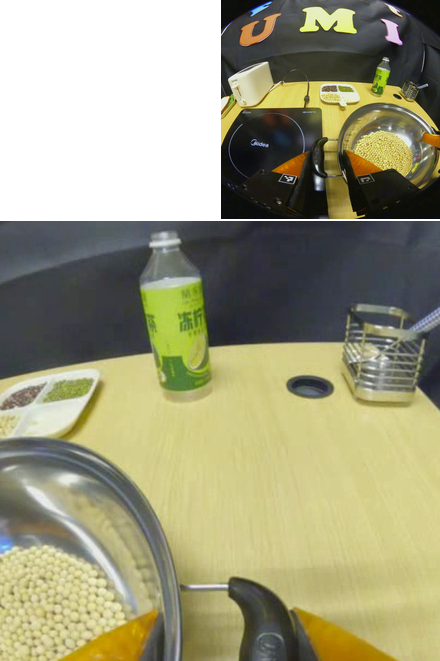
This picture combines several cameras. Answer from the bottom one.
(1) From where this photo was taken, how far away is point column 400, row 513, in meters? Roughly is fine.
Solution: 0.24
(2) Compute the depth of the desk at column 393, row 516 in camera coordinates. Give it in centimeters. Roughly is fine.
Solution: 23
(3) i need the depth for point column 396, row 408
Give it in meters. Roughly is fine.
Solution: 0.35
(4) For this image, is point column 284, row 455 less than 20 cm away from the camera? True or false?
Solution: false
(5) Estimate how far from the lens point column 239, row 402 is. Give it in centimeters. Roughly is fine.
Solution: 39
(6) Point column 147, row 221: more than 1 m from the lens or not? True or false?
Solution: false
